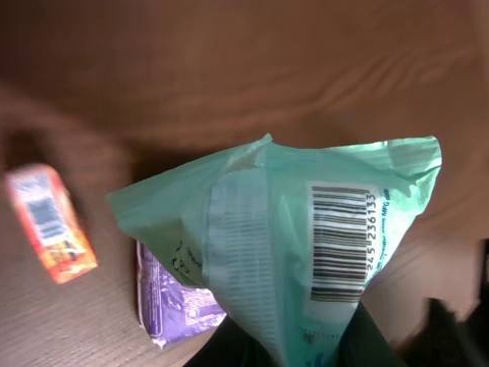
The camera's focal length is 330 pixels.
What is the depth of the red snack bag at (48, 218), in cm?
23.2
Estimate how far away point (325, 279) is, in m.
0.067
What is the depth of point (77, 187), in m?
0.257
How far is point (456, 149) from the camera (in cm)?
62.3
